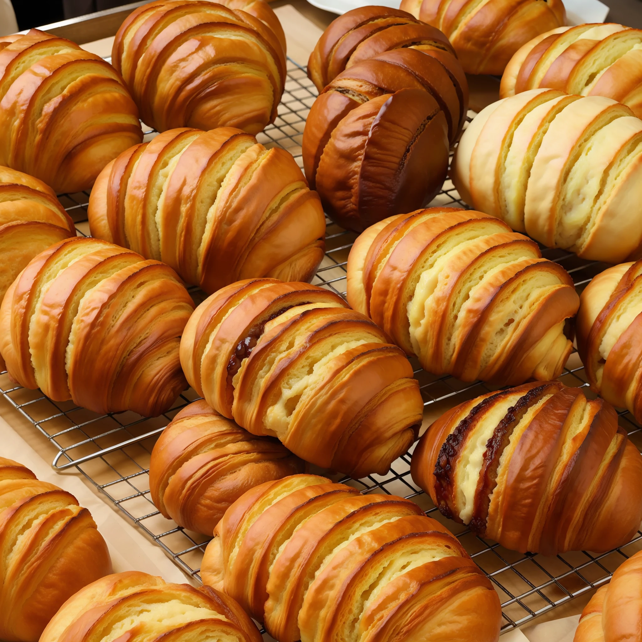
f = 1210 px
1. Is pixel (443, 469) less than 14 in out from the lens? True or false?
False.
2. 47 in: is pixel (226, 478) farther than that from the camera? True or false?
False.
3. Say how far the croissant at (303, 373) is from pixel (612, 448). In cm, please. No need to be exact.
15
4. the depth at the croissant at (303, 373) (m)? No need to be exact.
0.57
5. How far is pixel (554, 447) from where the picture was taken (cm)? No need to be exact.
54
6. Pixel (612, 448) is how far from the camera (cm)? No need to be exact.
55
